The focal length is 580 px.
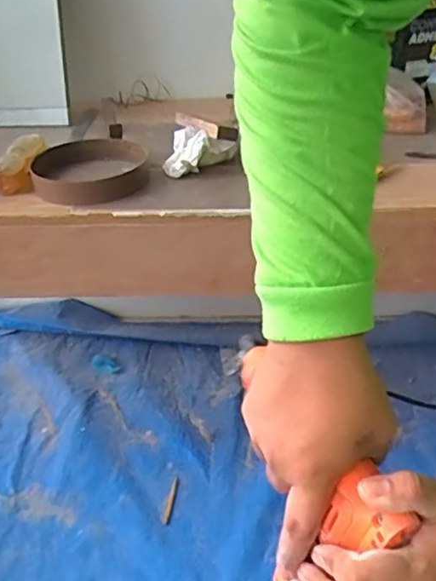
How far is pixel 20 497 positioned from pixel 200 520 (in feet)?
1.260

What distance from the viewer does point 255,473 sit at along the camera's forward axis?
1.220 metres

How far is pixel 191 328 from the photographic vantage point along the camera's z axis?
1.626 metres

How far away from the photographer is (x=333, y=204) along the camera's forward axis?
361 mm

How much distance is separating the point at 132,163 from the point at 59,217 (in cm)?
22.5

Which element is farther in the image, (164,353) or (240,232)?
(164,353)

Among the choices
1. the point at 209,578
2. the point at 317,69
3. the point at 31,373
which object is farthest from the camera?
the point at 31,373

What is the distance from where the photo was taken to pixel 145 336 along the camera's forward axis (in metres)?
1.627

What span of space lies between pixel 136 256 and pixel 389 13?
0.598 metres

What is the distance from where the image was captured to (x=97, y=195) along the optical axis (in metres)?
0.876

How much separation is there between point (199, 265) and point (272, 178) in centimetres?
51.2

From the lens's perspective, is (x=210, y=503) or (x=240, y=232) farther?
(x=210, y=503)

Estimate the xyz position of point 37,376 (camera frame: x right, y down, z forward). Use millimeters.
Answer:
(-475, 225, 1507)

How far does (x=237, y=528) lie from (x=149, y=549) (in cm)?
17.0

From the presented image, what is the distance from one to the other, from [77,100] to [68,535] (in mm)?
888

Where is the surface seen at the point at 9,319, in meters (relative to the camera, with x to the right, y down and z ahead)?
(-0.609, 0.083, 1.681)

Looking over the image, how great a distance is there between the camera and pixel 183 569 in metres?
1.041

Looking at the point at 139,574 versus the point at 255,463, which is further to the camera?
the point at 255,463

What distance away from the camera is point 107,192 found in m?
0.875

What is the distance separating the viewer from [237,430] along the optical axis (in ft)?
4.393

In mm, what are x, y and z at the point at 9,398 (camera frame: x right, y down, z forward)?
(-526, 272, 1446)

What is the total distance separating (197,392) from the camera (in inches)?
57.33

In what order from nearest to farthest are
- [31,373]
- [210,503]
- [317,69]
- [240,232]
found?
[317,69]
[240,232]
[210,503]
[31,373]
